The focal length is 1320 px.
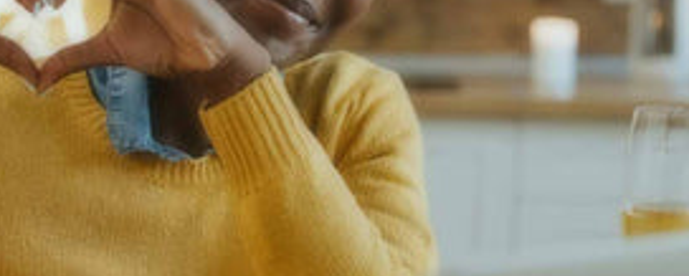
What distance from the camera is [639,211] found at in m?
1.01

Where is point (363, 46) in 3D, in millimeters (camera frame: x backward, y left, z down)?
(-3148, -44, -216)

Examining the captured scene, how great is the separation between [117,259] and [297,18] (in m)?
0.23

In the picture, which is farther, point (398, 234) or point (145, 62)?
point (398, 234)

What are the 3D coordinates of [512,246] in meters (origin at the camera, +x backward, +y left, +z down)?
(-2.59, -0.33, 0.21)

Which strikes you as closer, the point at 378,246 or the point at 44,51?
the point at 378,246

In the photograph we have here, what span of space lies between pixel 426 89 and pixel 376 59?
0.45m

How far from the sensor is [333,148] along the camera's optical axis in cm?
111

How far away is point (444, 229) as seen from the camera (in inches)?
101

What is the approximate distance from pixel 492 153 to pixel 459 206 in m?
0.12

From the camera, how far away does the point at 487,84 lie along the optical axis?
290cm

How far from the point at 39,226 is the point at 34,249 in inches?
0.7

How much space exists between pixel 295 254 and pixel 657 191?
0.30m

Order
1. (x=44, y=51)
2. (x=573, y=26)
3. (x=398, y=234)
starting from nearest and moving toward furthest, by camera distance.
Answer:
(x=398, y=234)
(x=44, y=51)
(x=573, y=26)

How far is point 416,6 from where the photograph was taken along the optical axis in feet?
10.3

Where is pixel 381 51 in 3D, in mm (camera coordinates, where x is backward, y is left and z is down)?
(-3150, -86, -204)

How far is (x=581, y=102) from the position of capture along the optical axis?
250 cm

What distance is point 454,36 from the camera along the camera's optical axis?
3165 mm

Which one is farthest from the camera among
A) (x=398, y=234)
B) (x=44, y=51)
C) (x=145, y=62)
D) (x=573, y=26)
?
(x=573, y=26)

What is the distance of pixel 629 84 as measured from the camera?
2894 mm

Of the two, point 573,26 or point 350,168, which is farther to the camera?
point 573,26

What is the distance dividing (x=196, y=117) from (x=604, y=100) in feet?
5.14

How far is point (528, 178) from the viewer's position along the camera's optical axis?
8.36ft
